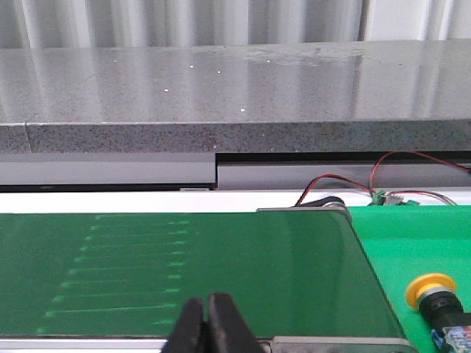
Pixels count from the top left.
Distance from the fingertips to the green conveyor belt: 20.7 centimetres.
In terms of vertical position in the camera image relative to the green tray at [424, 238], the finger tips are further down.
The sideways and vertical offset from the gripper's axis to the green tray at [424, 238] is 21.7 centimetres to the right and 11.7 centimetres down.
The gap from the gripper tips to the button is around 26.5 centimetres.
